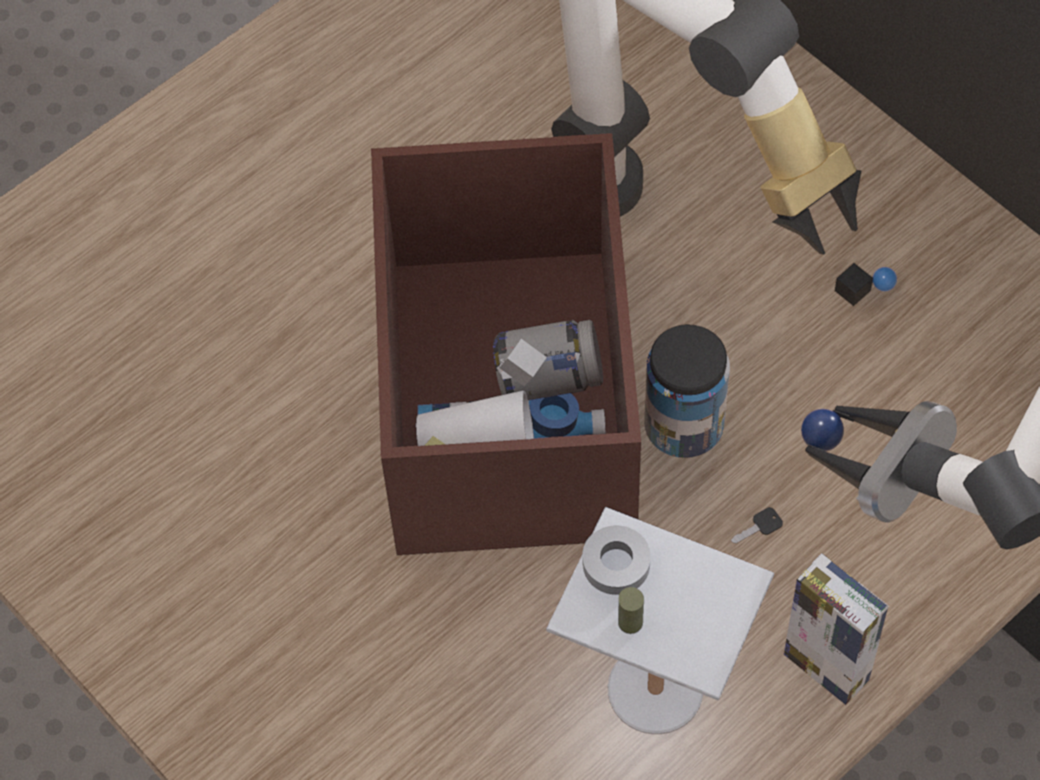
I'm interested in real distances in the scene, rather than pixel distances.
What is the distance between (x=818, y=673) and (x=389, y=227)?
677mm

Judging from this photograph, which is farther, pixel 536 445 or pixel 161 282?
pixel 161 282

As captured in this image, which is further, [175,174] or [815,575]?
[175,174]

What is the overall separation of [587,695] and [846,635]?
11.63 inches

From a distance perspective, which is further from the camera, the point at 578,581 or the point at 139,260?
the point at 139,260

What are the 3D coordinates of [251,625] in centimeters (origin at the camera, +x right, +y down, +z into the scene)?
(-28.4, 24.9, 250.1)

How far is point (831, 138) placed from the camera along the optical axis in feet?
9.181

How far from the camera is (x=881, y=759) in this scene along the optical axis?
3.357 m

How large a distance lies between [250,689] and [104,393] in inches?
15.96

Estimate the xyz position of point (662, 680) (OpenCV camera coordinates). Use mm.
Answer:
(146, 298, 2414)

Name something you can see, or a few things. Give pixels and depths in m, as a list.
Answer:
- ball [884,279]: 2.667 m

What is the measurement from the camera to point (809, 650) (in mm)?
2409

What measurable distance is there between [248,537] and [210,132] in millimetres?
548

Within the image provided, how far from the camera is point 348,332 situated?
268.0cm

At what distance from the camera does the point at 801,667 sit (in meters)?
2.456

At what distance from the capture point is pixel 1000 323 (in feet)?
8.739

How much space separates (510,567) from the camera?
2527 mm

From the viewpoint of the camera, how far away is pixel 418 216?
8.640 feet
